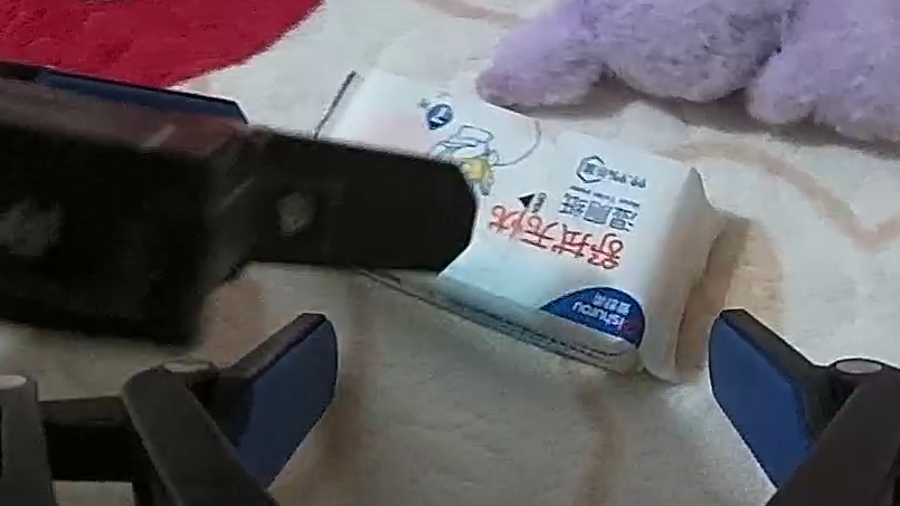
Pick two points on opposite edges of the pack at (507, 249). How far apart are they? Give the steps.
Physical size ≈ 4.2 cm
Edge pixels: (480, 324), (551, 132)
Apparent size = √((551 - 480)² + (324 - 132)²) = 205 px
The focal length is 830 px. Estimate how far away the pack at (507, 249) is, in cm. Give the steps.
Depth = focal length · physical size / apparent size = 830 · 4.2 / 205 = 17.0 cm
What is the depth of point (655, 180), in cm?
16.6
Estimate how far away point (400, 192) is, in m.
0.118
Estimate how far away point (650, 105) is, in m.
0.200
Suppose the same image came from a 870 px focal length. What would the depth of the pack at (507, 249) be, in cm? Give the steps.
Depth = focal length · physical size / apparent size = 870 · 4.2 / 205 = 17.8 cm
